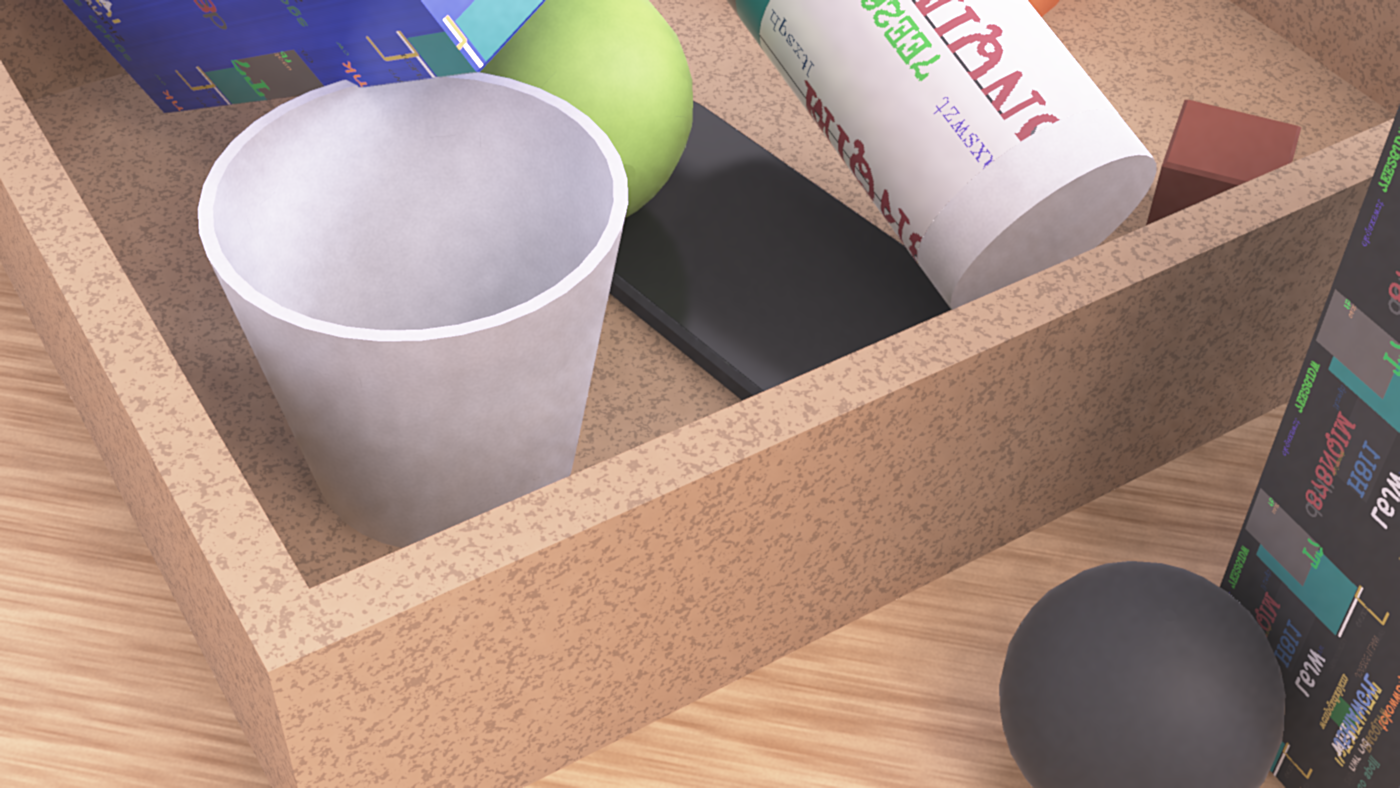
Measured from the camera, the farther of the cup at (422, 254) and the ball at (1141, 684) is the cup.
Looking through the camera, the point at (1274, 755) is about 34.9 centimeters away.
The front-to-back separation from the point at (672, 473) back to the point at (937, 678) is 5.9 centimeters.
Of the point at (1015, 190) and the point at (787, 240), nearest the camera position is the point at (1015, 190).
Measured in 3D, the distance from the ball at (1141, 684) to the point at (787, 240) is 18.9 centimeters.
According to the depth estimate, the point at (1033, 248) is 44.5 centimeters from the camera.
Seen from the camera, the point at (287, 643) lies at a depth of 31.1 centimeters.
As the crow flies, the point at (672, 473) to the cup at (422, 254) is 12.7 centimeters.
